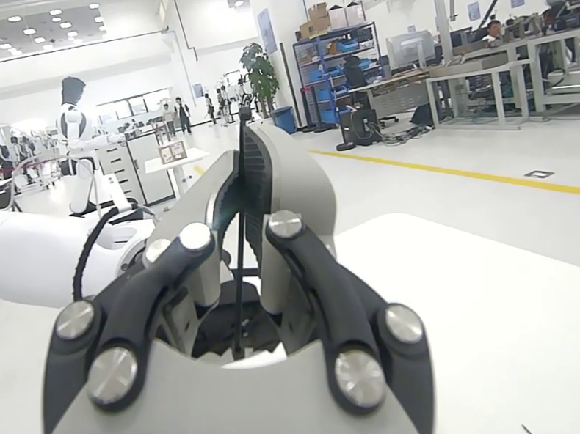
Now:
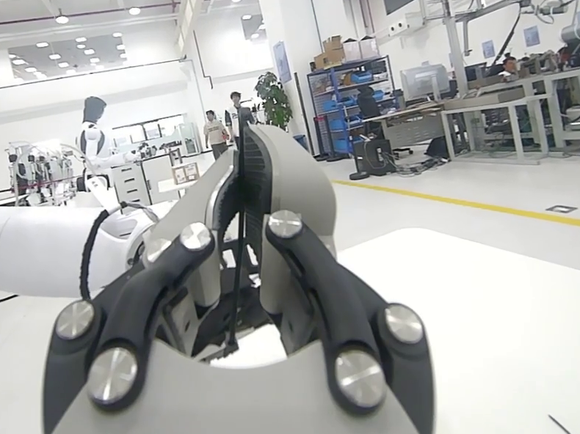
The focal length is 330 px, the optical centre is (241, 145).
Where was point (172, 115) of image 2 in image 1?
[158, 89]
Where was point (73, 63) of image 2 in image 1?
[49, 38]
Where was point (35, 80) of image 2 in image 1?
[11, 57]
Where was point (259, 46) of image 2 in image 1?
[243, 14]
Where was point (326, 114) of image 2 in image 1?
[312, 85]
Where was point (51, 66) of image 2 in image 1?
[27, 41]
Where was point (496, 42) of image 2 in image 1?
[482, 5]
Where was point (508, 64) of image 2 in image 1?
[493, 28]
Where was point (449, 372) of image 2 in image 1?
hidden
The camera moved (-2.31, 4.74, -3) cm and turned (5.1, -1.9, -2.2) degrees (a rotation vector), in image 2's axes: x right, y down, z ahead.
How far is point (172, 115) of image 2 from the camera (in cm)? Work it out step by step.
Match in image 1: (158, 89)
Lens distortion: small
Corrected for the turn = (158, 89) rotated by (-5.1, 1.9, 2.2) degrees = (172, 116)
Shift in y = 116 − 115 = 1 px, too small to triangulate
Estimated depth ≈ 701.4 cm
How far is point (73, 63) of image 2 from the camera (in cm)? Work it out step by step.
Match in image 1: (49, 38)
Lens distortion: small
Corrected for the turn = (49, 38) rotated by (-5.1, 1.9, 2.2) degrees = (71, 65)
Shift in x = 71 − 73 = -2 px, too small to triangulate
Estimated depth ≈ 691.4 cm
